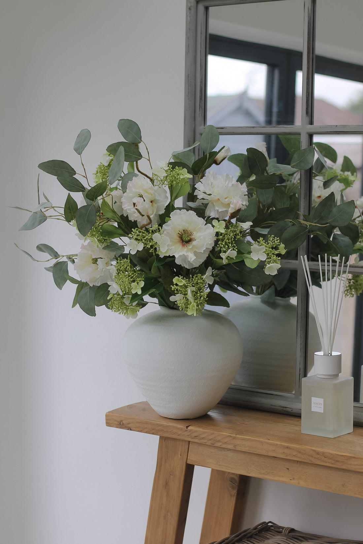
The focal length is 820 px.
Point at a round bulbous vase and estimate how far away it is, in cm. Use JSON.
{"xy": [182, 360], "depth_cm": 131.7}
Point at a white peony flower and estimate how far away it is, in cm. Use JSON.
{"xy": [188, 237], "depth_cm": 125.2}
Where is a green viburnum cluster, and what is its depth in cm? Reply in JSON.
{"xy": [125, 288], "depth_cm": 128.4}
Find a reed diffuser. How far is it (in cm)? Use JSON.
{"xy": [327, 362], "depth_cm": 129.8}
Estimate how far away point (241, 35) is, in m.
1.50
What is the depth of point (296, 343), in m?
1.46
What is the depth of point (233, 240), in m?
1.28
